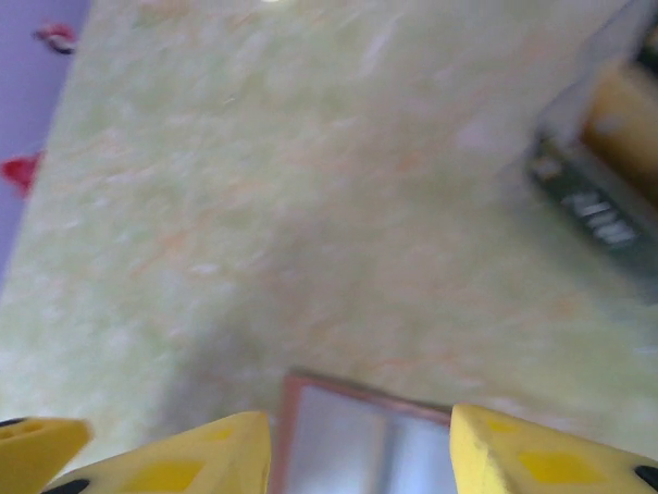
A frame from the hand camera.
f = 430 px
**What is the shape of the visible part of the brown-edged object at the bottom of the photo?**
The visible part is angular, with straight edges meeting at a corner, like part of a rectangle.

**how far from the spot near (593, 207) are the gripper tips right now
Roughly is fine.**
0.15 m

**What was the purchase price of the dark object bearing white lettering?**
The photo cannot show that.

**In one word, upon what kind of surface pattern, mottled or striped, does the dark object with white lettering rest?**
Mottled

